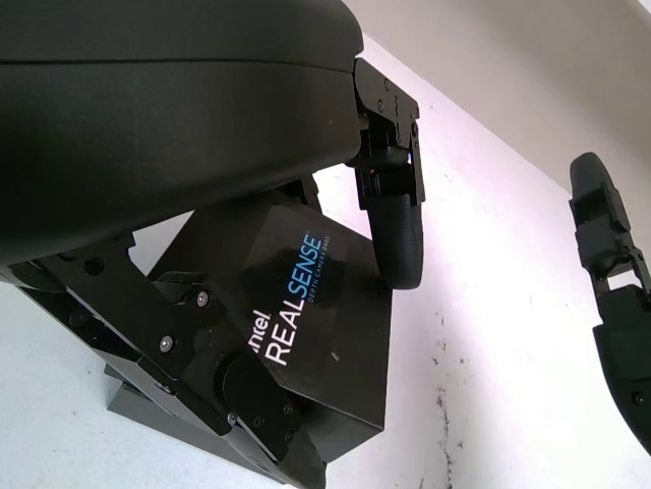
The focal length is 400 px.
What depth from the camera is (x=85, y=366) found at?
17.1cm
